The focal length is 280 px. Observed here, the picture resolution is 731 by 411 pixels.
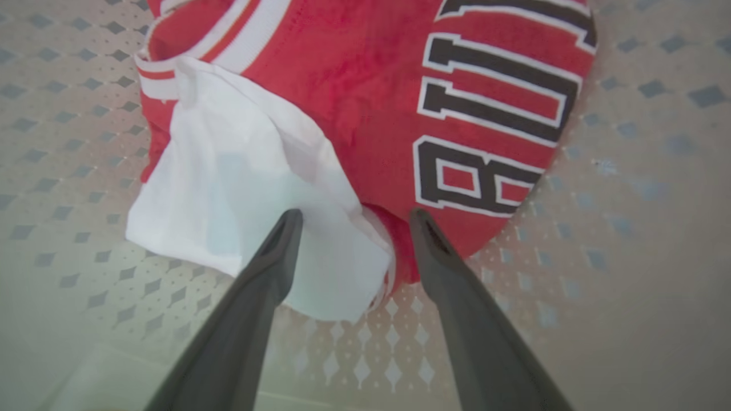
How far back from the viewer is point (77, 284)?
11.1cm

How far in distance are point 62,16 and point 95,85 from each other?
3.1 centimetres

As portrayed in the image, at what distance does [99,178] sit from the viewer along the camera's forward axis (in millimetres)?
134

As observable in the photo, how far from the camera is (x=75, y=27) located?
0.118m

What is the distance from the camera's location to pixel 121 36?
5.44 inches

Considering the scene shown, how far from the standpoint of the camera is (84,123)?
5.07 inches

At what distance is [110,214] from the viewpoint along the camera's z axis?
0.134 meters

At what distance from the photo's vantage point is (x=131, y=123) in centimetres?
15.1

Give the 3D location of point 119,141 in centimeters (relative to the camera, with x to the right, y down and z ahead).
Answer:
(-13.2, -3.0, 14.5)

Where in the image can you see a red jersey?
(365, 97)

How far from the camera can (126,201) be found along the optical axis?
0.142 m

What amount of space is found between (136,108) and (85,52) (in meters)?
0.034

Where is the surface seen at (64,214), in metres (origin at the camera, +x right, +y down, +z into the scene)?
(-0.135, 0.008, 0.118)
